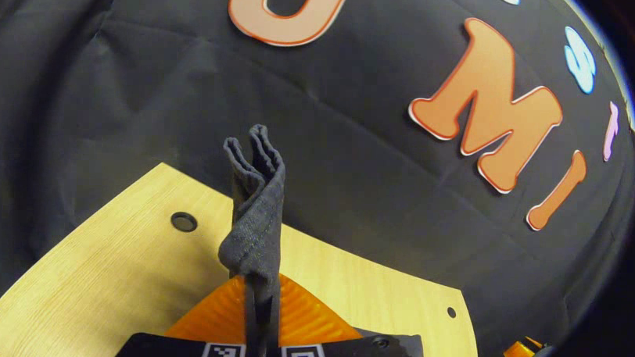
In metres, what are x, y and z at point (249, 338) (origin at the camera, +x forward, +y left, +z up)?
(0.069, 0.020, -0.065)

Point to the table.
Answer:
(116,276)

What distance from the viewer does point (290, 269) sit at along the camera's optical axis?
0.421m

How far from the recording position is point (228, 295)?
0.100m

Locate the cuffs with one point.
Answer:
[255,198]

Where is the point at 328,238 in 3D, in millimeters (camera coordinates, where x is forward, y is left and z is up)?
(555, -28, -154)

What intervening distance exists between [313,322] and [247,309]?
28mm

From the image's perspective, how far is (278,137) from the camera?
42.7 centimetres

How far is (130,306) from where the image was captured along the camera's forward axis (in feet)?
0.604

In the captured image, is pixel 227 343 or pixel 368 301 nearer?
pixel 227 343

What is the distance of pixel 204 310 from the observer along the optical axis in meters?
0.084

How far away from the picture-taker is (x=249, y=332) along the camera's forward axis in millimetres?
73

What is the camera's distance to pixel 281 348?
0.207ft

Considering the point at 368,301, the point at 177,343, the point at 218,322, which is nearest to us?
the point at 177,343

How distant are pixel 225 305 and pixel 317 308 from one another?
0.040 metres

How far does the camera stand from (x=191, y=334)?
0.213 feet

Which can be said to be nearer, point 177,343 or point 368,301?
point 177,343

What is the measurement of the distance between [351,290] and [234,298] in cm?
41.8

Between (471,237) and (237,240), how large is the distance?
2.182 ft
